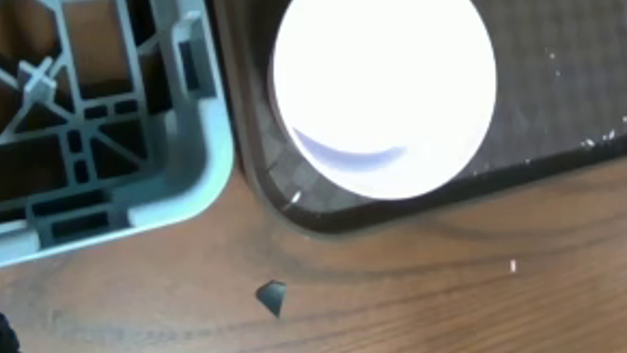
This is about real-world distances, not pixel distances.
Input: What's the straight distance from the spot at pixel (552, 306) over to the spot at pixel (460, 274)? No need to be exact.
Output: 0.07 meters
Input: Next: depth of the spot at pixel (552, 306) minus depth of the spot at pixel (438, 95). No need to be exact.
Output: 0.06 meters
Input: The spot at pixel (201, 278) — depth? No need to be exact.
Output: 0.35 meters
